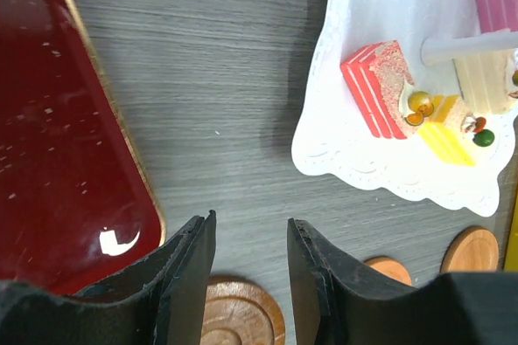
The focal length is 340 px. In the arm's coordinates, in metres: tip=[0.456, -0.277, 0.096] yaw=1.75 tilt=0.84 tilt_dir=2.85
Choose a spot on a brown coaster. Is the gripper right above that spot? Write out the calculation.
Brown coaster: at (242, 334)
Going straight down, the gripper lands at: (195, 196)
Offset right in the image ≈ 0.030 m
Offset up in the image ≈ -0.102 m
Image right, in the arm's axes = (cos(yaw), sin(yaw)) = (cos(1.75), sin(1.75)) = (-0.178, 0.984)
Image up, in the arm's axes = (-sin(yaw), cos(yaw)) = (-0.984, -0.178)
Move = offset right × image right + offset up × image up = 0.030 × (-0.178, 0.984) + (-0.102) × (-0.984, -0.178) = (0.095, 0.048) m
Goal = tip + move = (0.456, -0.277) + (0.095, 0.048) = (0.551, -0.229) m
Distance to move = √(0.095² + 0.048²) = 0.106 m
Lined up (within 0.02 m)? 0.106 ≥ 0.02, so no
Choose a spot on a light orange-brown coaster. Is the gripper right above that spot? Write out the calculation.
Light orange-brown coaster: at (388, 266)
Going straight down, the gripper lands at: (195, 196)
Offset right in the image ≈ 0.172 m
Offset up in the image ≈ -0.078 m
Image right, in the arm's axes = (cos(yaw), sin(yaw)) = (cos(1.75), sin(1.75)) = (-0.178, 0.984)
Image up, in the arm's axes = (-sin(yaw), cos(yaw)) = (-0.984, -0.178)
Move = offset right × image right + offset up × image up = 0.172 × (-0.178, 0.984) + (-0.078) × (-0.984, -0.178) = (0.046, 0.183) m
Goal = tip + move = (0.456, -0.277) + (0.046, 0.183) = (0.502, -0.094) m
Distance to move = √(0.046² + 0.183²) = 0.189 m
Lined up (within 0.02 m)? 0.189 ≥ 0.02, so no
